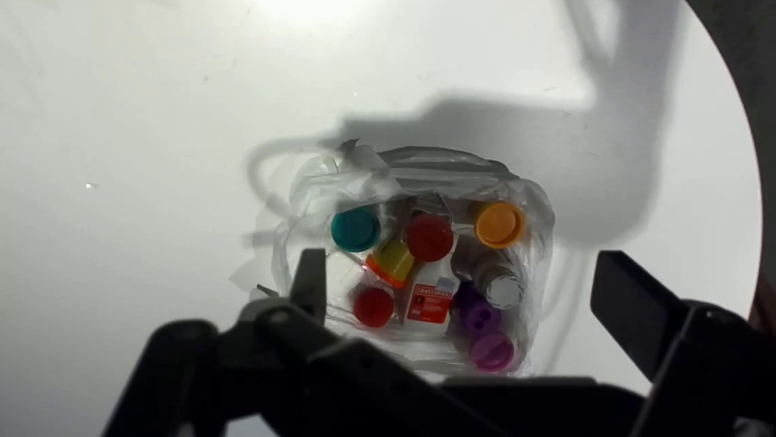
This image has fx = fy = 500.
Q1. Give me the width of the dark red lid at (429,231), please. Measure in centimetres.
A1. 4 centimetres

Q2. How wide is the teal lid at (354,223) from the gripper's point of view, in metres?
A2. 0.05 metres

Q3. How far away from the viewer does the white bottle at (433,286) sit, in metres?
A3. 0.57 metres

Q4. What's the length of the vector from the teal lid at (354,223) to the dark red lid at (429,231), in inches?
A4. 3 inches

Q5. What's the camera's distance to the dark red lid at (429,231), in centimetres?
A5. 48 centimetres

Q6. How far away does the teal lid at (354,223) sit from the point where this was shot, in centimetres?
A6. 52 centimetres

